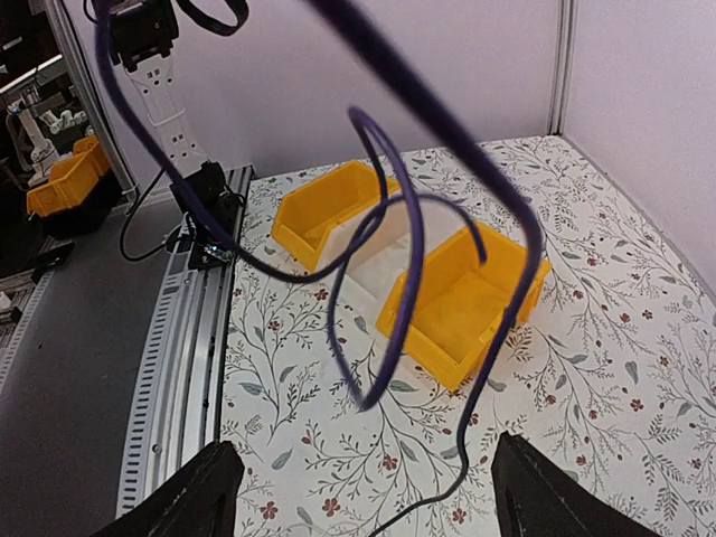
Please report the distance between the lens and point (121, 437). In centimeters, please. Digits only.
38.1
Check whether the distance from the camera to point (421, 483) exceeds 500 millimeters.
no
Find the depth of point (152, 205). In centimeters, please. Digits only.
75.9
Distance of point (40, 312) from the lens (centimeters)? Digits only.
56.2
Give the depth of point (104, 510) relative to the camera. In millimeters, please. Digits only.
312
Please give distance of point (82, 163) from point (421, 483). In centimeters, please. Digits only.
87.2
